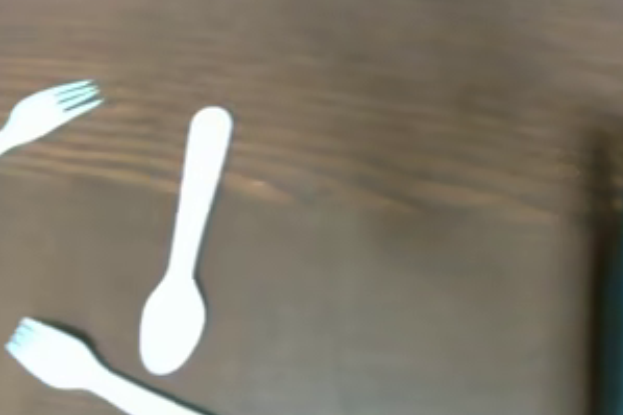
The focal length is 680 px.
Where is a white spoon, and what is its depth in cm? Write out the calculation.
Position in the image: (173, 309)
Edge pixels: (160, 373), (225, 112)
Apparent size = √((225 − 160)² + (373 − 112)²) = 269 px
Physical size ≈ 16.1 cm
Depth = focal length × physical size / apparent size = 680 × 16.1 / 269 = 40.7 cm
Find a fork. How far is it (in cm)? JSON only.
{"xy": [71, 99], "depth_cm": 41.8}
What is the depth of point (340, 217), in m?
0.40
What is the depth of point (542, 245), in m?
0.40
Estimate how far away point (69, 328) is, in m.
0.39
